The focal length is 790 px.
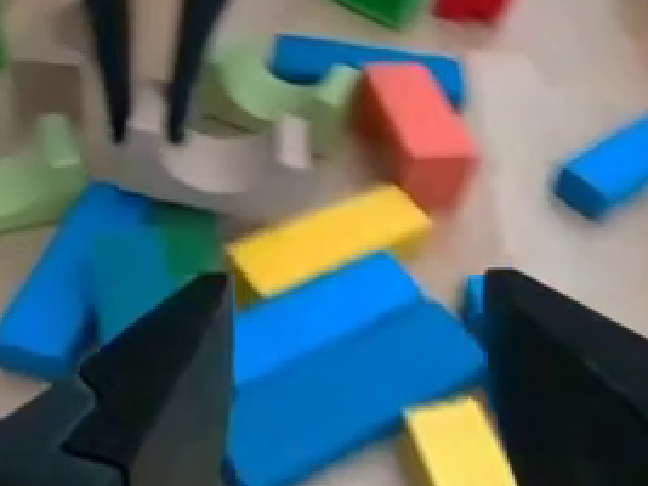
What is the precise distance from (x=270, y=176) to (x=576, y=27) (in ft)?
0.809

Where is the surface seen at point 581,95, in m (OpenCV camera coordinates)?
(0.127, -0.074, 0.394)

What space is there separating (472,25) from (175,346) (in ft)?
1.244

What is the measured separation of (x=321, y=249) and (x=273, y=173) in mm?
32

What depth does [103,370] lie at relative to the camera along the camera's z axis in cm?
7.6

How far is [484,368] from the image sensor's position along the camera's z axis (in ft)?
0.845

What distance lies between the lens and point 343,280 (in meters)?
0.270

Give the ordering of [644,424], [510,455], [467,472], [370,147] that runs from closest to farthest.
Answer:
[644,424]
[510,455]
[467,472]
[370,147]

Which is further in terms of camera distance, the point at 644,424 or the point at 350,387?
the point at 350,387

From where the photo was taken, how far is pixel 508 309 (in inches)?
3.79

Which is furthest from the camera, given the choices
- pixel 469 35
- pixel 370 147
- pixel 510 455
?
pixel 469 35

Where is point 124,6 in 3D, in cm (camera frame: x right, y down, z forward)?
(-6.6, -7.9, 25.2)

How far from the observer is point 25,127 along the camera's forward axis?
317mm

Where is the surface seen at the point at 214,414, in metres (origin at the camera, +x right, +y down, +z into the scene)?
(-0.013, 0.020, 0.096)

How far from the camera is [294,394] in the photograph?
237 mm

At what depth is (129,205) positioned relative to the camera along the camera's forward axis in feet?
0.907

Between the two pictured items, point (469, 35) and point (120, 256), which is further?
point (469, 35)

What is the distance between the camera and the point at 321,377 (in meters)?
0.243

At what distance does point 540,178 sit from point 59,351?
21.4cm

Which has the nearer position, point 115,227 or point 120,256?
point 120,256

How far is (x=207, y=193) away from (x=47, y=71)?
0.090 metres

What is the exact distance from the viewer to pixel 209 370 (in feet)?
0.297

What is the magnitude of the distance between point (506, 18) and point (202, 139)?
0.226 meters
